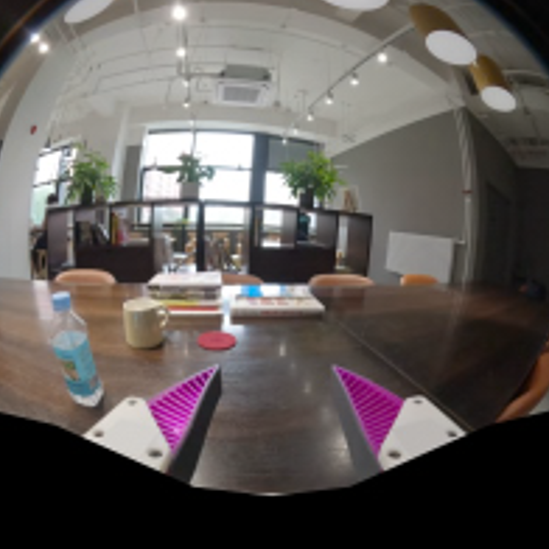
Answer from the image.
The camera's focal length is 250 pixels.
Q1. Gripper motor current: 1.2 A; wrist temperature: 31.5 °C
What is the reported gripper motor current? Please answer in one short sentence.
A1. The gripper motor current is 1.2 A.

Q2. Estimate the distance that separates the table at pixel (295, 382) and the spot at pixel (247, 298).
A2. 409 mm

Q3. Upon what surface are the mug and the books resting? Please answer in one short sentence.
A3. They are resting on a dark wooden table.

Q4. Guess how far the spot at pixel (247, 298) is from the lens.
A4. 773 mm

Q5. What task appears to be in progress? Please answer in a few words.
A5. Possibly tabletop object manipulation; the gripper is empty.

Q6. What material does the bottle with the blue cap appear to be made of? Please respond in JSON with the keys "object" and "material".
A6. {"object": "bottle", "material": "plastic"}

